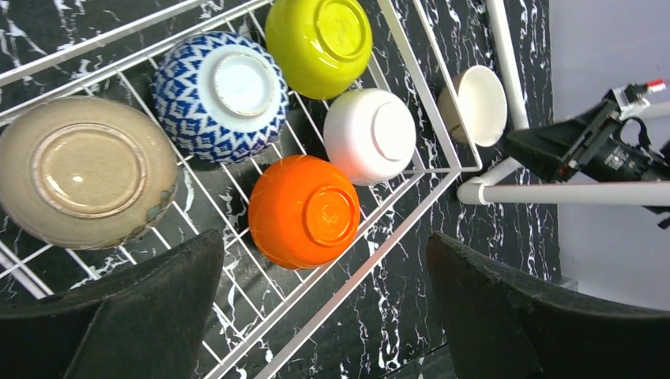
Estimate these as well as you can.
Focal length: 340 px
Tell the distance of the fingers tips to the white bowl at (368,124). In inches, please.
8.4

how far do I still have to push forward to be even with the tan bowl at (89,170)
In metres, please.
0.059

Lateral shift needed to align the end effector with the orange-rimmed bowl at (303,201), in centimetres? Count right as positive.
-1.9

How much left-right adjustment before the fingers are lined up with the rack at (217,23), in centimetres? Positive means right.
-9.8

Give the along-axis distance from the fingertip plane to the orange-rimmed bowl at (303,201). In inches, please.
4.0

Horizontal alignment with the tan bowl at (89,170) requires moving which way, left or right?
left

